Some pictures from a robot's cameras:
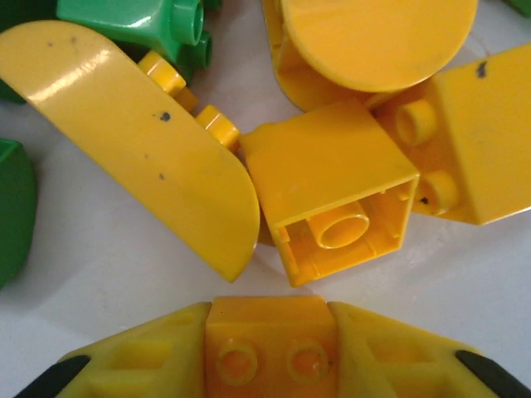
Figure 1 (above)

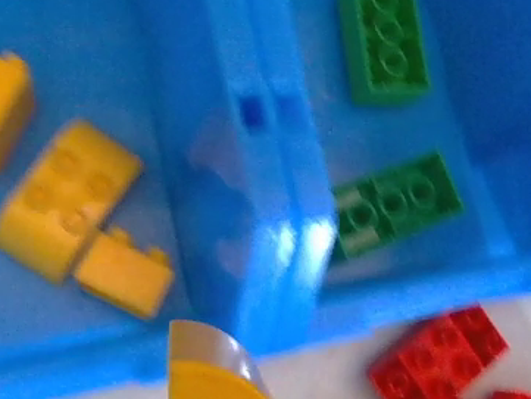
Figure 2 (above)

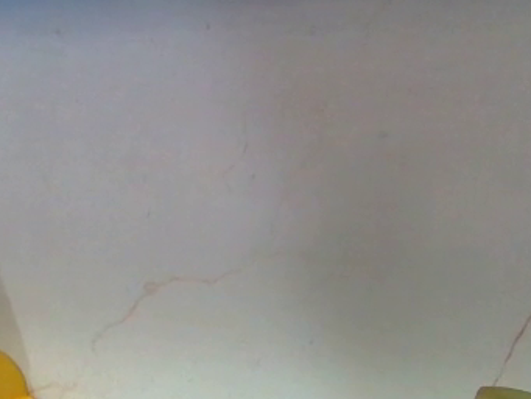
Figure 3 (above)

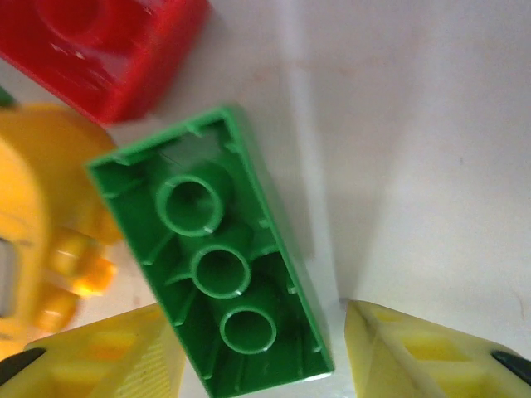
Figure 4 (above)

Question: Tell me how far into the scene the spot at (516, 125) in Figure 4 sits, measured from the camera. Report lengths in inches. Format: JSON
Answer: {"estimate_in": 3.1}

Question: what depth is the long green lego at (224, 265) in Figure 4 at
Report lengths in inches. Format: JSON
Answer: {"estimate_in": 2.9}

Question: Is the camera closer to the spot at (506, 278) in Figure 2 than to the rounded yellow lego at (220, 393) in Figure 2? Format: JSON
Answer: {"estimate": false}

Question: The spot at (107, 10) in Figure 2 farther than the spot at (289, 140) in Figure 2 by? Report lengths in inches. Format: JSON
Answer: {"estimate_in": 4.3}

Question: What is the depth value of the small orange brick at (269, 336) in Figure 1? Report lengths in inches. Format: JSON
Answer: {"estimate_in": 2.9}

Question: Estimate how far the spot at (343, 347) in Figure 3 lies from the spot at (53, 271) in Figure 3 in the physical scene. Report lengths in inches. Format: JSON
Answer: {"estimate_in": 3.9}

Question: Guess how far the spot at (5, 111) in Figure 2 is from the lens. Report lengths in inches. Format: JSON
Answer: {"estimate_in": 8.2}

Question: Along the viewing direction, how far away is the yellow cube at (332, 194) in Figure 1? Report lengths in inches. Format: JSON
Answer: {"estimate_in": 2.5}

